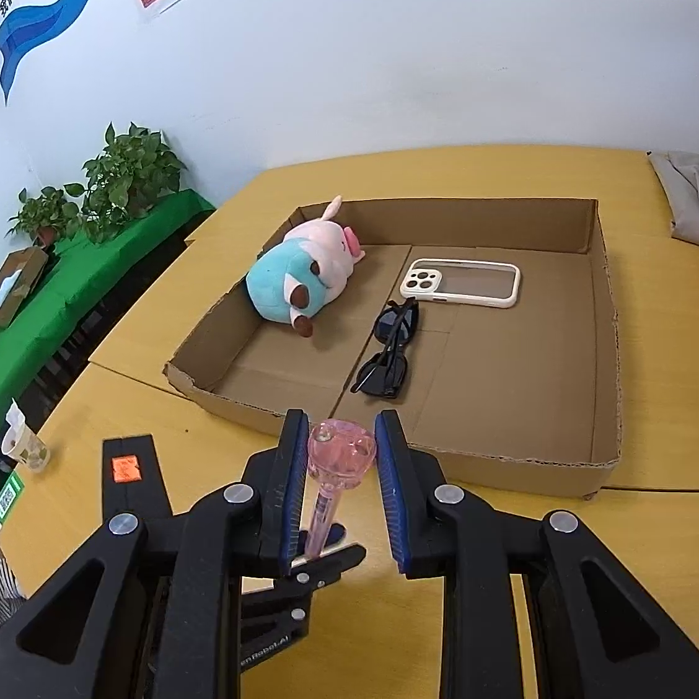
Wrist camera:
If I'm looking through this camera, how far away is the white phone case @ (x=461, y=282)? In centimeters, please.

46.5 cm.

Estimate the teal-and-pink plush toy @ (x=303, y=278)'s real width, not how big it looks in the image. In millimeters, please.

103 mm.

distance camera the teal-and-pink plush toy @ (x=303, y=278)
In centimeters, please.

44.9 cm.

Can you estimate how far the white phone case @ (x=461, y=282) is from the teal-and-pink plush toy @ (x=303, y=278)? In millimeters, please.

198 mm.

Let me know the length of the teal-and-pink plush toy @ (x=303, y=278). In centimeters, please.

15.8 cm.

